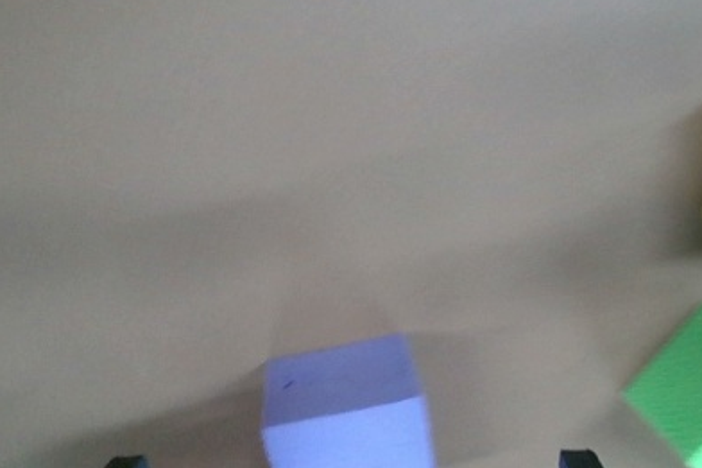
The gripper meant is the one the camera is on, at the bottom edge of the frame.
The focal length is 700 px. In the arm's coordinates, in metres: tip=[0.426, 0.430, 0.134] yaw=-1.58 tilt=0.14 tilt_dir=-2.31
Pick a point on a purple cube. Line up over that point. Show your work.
Purple cube: pixel (355, 452)
Going straight down, the gripper lands at: (339, 288)
Offset right in the image: about 0.002 m
Offset up in the image: about -0.039 m
Image right, in the arm's axes = (cos(yaw), sin(yaw)) = (cos(-1.58), sin(-1.58)) = (-0.009, -1.000)
Image up, in the arm's axes = (-sin(yaw), cos(yaw)) = (1.000, -0.009)
Move = offset right * image right + offset up * image up = 0.002 * (-0.009, -1.000) + (-0.039) * (1.000, -0.009) = (-0.039, -0.002) m
New position = tip + move = (0.426, 0.430) + (-0.039, -0.002) = (0.387, 0.428) m
Length of the move = sqrt((-0.039)^2 + (-0.002)^2) = 0.039 m
Lined up before moving (within 0.02 m)? 0.039 >= 0.02, so no
